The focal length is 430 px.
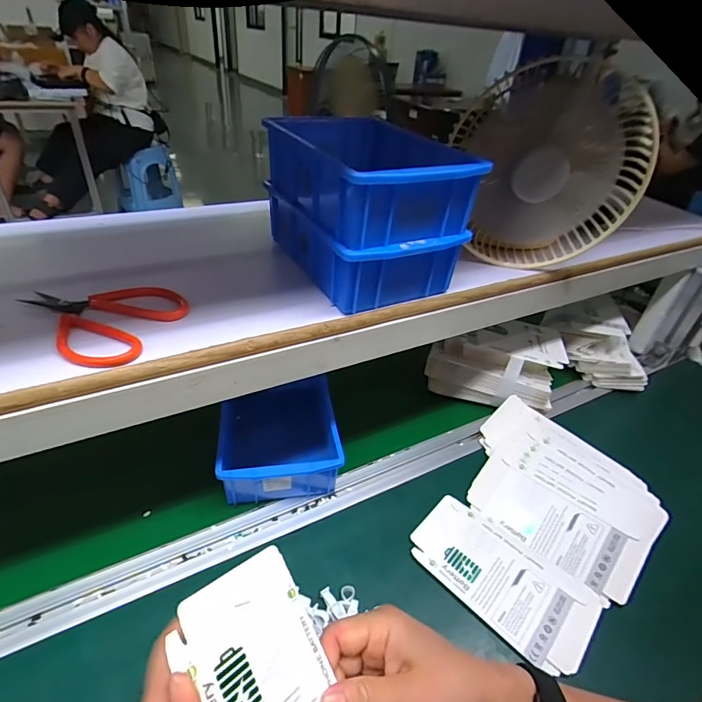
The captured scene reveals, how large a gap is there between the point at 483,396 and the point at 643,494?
0.713 ft

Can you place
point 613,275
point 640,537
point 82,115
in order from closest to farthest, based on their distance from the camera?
point 640,537, point 613,275, point 82,115

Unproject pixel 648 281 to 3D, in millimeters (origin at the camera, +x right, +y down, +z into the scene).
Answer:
(479, -112, 692)

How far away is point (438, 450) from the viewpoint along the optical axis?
57.8cm

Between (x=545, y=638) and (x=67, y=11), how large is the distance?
2987mm

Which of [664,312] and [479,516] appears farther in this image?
[664,312]

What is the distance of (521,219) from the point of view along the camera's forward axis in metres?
0.501

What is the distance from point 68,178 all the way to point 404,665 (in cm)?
273.2

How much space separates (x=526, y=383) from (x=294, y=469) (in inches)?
13.75

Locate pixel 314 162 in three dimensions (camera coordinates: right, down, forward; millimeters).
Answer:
(-30, -156, 355)

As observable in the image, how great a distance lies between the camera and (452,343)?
630 millimetres

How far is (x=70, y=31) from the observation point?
2095 mm

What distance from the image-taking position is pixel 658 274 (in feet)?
2.233

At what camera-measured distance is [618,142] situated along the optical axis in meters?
0.427

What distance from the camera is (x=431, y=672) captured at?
274 mm

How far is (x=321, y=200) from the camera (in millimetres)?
361

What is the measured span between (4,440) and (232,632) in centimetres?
20.0

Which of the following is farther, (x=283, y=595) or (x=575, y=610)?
(x=575, y=610)

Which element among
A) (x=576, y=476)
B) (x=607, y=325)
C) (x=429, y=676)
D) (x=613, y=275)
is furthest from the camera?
(x=607, y=325)

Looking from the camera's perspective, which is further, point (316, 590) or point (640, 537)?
point (640, 537)

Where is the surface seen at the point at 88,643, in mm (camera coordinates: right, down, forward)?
(-220, 245, 360)

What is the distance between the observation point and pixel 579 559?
44.6cm

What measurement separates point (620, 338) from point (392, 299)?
0.462 m
